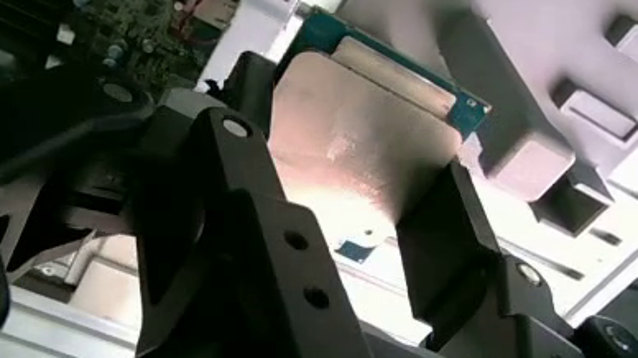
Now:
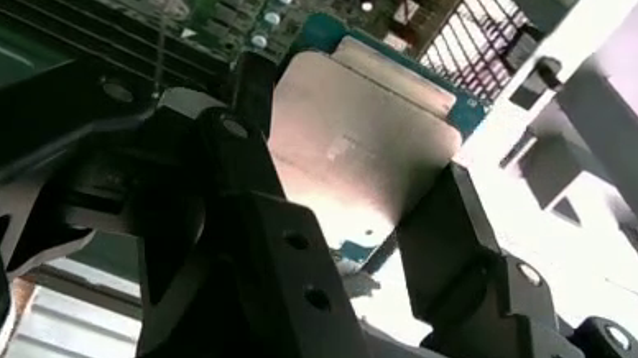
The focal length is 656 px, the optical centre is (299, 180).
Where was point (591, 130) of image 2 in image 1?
[460, 70]
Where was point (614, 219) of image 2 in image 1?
hidden
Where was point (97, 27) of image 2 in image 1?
out of view
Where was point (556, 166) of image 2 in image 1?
hidden
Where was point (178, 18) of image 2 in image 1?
out of view
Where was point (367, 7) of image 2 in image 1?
out of view
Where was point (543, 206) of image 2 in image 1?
hidden
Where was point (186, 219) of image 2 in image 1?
on the gripper
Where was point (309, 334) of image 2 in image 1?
on the gripper
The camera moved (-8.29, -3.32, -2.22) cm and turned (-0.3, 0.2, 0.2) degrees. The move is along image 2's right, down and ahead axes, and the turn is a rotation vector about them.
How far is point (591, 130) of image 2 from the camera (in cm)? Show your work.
Same point in image 1: (460, 70)
Lens distortion: small
With the camera's turn undone = (460, 70) rotated by (0.3, -0.2, -0.2) degrees = (457, 66)
Disparity in x = 457 - 591 = -134 px
Pixels from centre = 457 - 299 = 158 px
Depth = (focal length * move right - pixels from centre * move ahead) / disparity = (656 * (-8.29) - 158 * (-2.22)) / (-134) = (-5438.24 - (-350.76)) / (-134) = -5087.48 / (-134) = 38.0 cm
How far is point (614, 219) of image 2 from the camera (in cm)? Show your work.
Same point in image 1: hidden, so can't triangulate
Estimated depth ≈ 46.5 cm
